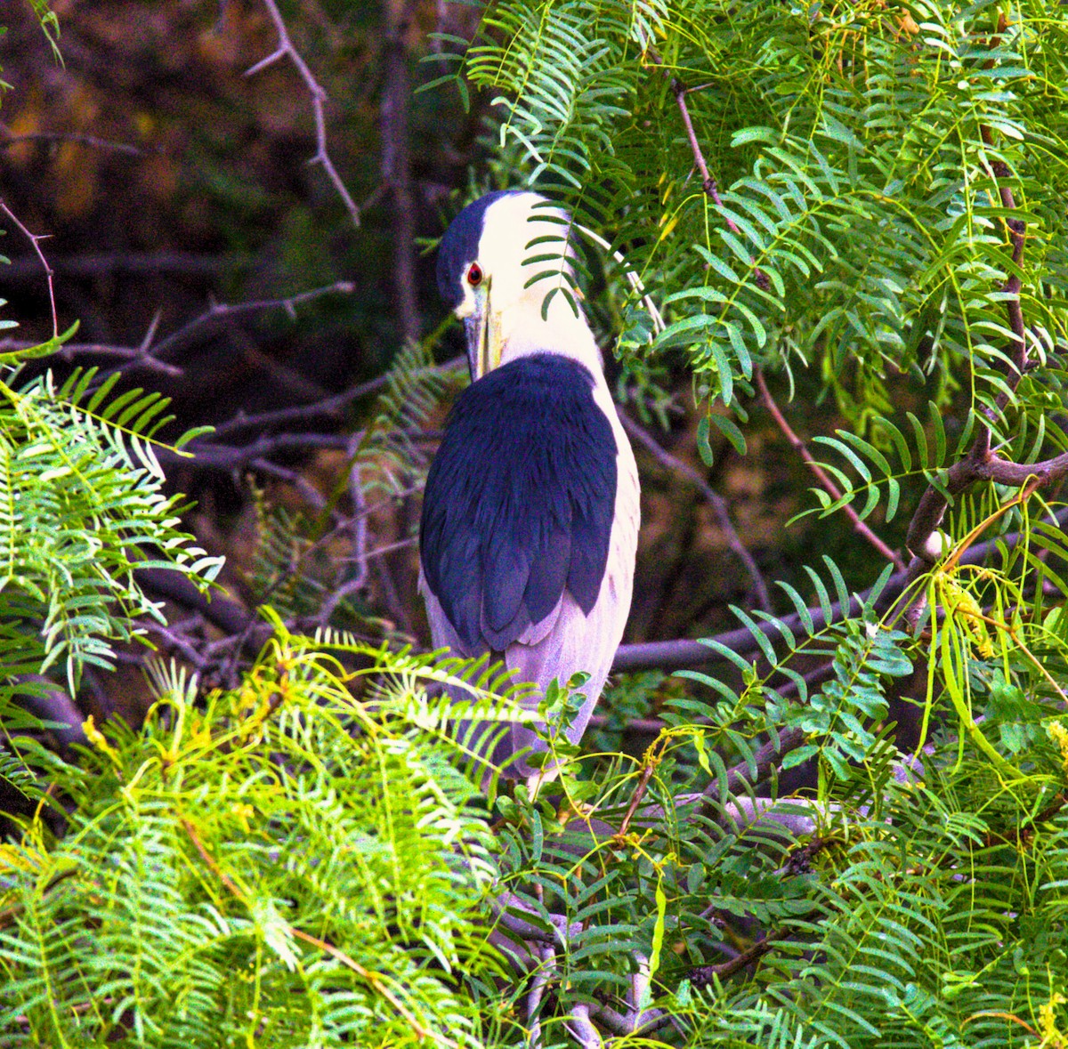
Determine the distance from the bird at (x=525, y=472) to the point at (x=966, y=65). Answer in cm. Reply in plain English. Just about 58.7 centimeters.
Between the point at (x=887, y=223) and the point at (x=704, y=35), what's the distance (cm)? Reply in plain English. approx 15.6 centimeters
Which lies at the greater depth: the bird at (x=525, y=472) or the point at (x=887, y=223)? Reply in plain English. The bird at (x=525, y=472), I'd say.
distance camera the point at (x=704, y=35)
Answer in cm. Reply in plain English. It's roughly 114.1 centimeters from the lens.
How far away from the viewer does the point at (x=827, y=722) sit (cm)? Reply in plain English. Around 103.9 centimeters.
Depth estimate for the point at (x=966, y=65), please. Answer in cm. Reply in plain English. I'd say 109.9 centimeters.
